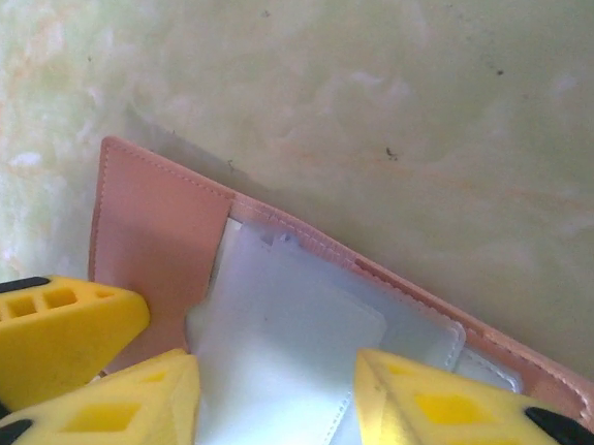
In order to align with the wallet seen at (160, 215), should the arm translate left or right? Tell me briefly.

From the hand's current position, the wallet seen at (160, 215) is to the left.

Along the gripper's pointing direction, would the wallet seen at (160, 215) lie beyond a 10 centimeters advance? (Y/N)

N

